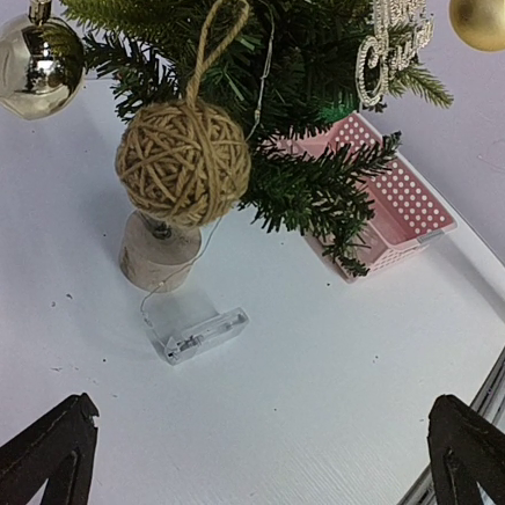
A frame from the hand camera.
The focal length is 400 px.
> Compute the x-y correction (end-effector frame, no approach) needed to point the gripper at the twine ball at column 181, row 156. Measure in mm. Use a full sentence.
You point straight at the twine ball at column 181, row 156 after moving 30 millimeters left and 49 millimeters up.
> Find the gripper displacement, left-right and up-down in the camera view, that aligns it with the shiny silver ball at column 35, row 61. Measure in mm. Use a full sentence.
Lining up the fingers on the shiny silver ball at column 35, row 61 means moving them 109 millimeters left and 89 millimeters up.
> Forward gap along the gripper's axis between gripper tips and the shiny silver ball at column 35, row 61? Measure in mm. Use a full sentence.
In the gripper's forward direction, the gap from the tips to the shiny silver ball at column 35, row 61 measures 111 millimeters.
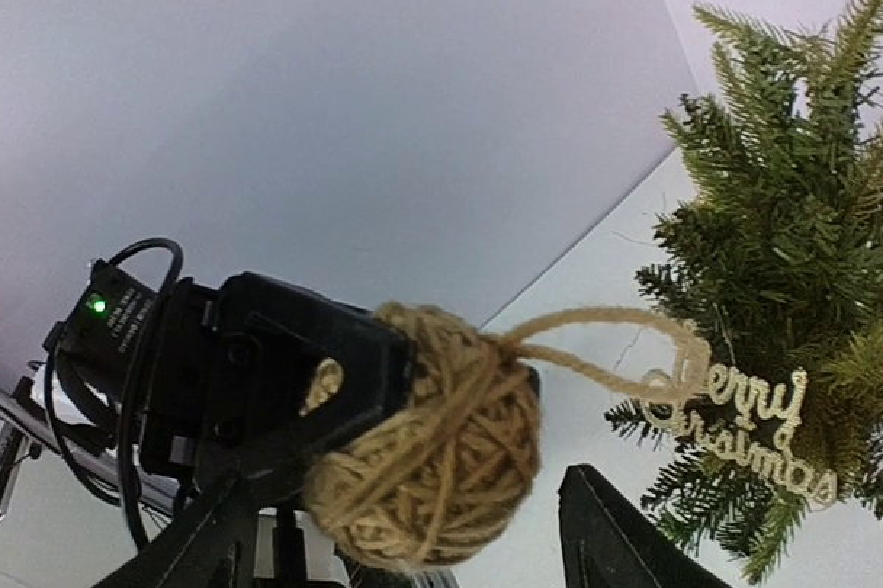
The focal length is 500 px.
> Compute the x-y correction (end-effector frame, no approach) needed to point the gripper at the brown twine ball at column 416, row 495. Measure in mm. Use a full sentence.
You point straight at the brown twine ball at column 416, row 495 after moving 1 millimeter right and 16 millimeters up.
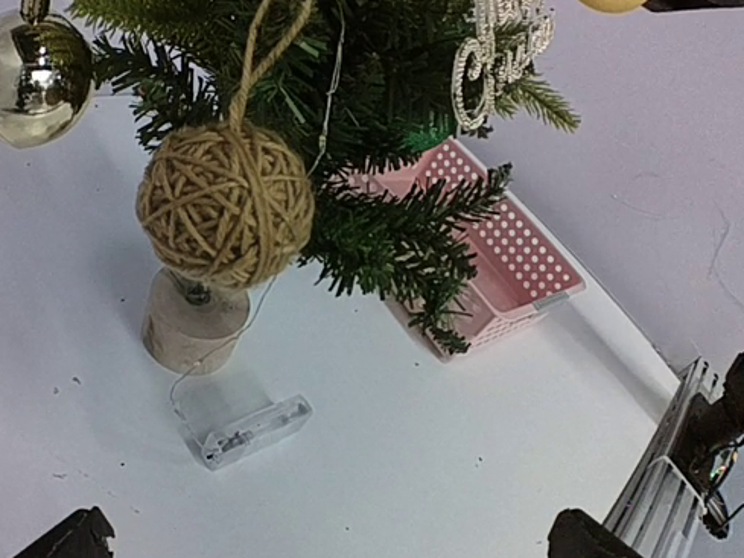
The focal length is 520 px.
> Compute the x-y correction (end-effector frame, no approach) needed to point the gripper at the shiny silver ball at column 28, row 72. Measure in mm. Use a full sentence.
You point straight at the shiny silver ball at column 28, row 72 after moving 110 millimeters left and 89 millimeters up.
